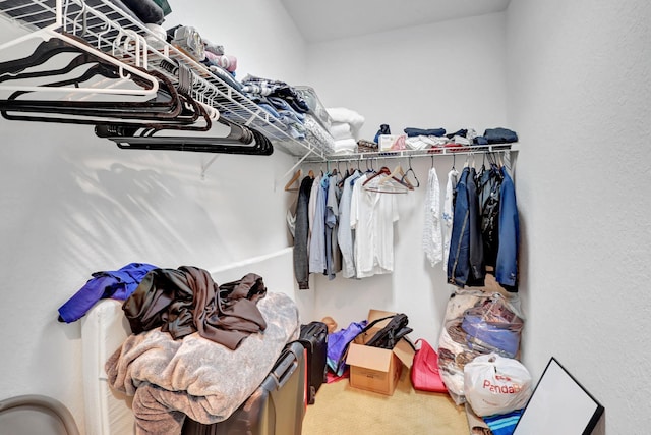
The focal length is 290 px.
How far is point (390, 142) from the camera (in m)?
2.461
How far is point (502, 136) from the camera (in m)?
2.189
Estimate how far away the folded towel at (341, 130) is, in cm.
261.3
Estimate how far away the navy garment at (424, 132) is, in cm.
247.9
